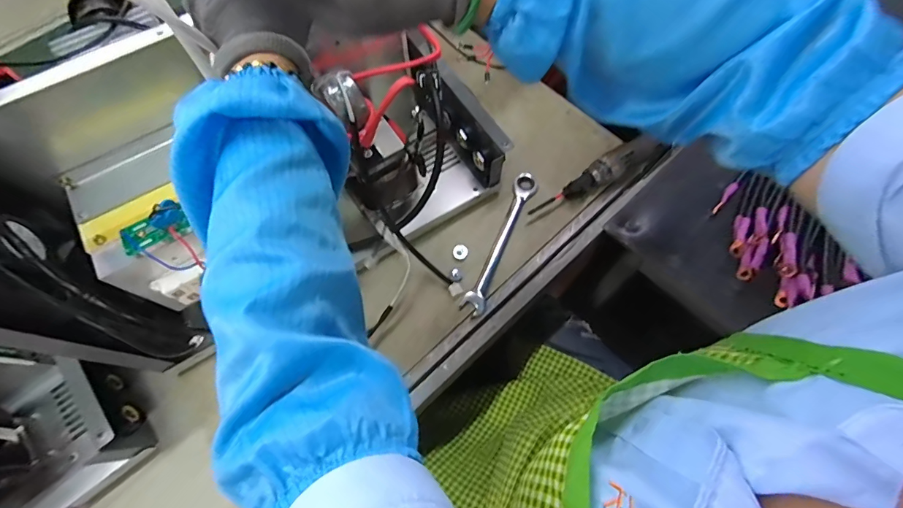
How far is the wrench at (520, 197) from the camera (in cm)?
57.2
